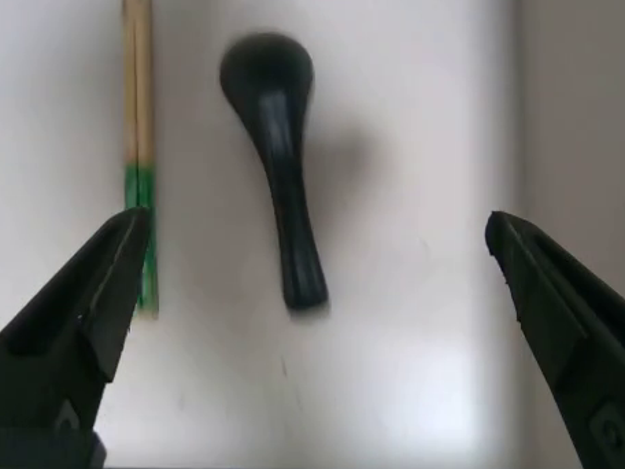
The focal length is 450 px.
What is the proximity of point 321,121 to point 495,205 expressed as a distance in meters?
0.099

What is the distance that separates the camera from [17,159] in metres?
0.213

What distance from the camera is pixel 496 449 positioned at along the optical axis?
0.232 metres

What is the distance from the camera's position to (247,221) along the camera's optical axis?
224mm

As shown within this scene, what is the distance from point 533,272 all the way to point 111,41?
0.221 m

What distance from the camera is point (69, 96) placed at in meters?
0.218

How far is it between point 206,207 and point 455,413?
0.532ft

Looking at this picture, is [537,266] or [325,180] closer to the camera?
[537,266]

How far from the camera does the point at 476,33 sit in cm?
23.9

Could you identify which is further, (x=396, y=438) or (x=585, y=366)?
(x=396, y=438)

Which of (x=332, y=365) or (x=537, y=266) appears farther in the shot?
(x=332, y=365)

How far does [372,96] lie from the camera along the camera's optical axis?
233mm

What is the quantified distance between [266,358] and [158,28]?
6.96 inches

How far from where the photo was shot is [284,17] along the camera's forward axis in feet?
0.757

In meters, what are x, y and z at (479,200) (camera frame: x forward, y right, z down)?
(0.234, 0.085, -0.017)

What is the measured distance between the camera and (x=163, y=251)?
219 millimetres

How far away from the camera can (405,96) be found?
0.768ft

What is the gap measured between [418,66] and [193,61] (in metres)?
0.116

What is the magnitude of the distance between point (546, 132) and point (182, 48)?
178 millimetres

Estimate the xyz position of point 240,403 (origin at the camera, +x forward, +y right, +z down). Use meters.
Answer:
(0.219, -0.036, 0.083)

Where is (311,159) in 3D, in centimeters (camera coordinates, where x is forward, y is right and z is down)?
(22.8, -0.1, -3.8)
